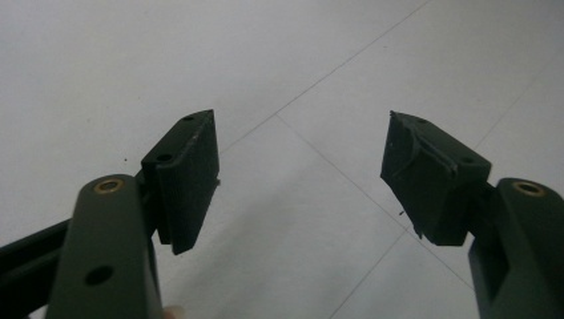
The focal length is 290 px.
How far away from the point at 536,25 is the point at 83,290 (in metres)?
0.29

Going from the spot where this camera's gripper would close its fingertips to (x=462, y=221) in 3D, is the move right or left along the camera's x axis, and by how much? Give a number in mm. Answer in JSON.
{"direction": "right", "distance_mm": 45}

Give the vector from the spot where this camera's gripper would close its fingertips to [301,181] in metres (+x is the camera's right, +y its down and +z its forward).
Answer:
(0.005, 0.016, 0.042)

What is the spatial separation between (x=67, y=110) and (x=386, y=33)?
0.693 ft

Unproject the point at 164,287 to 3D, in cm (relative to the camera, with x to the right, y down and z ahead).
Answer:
(-5.1, 5.6, 12.5)

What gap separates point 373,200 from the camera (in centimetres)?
14.5

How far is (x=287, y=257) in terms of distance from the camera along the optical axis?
0.13 meters

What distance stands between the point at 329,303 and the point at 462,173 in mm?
81

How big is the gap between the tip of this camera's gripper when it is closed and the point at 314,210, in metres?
0.05

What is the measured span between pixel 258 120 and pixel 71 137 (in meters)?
0.10

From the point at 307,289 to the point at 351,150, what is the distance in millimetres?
75

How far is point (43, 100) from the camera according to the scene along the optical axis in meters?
0.17

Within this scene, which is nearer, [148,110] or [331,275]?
[331,275]

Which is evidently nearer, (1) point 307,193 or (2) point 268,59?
(1) point 307,193

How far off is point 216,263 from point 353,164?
8.5 centimetres

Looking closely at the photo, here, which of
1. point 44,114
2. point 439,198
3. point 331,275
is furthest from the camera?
point 44,114

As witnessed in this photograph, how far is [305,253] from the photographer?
133 millimetres

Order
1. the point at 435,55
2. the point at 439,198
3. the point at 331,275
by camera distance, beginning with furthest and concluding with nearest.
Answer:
the point at 435,55 > the point at 331,275 > the point at 439,198

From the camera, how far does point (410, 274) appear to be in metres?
0.13

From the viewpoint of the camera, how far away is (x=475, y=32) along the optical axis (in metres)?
0.20

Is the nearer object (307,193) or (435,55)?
(307,193)

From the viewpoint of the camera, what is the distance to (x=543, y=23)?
0.21 metres

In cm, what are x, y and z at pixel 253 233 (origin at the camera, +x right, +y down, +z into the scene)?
(-1.4, 3.5, 13.6)

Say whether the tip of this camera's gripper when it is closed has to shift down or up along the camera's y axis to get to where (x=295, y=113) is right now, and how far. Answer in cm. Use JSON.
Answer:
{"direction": "up", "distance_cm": 2.2}

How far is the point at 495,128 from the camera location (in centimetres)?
16.6

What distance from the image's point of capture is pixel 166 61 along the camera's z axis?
0.19m

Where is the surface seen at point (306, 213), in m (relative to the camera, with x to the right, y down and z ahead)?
(0.012, 0.026, 0.142)
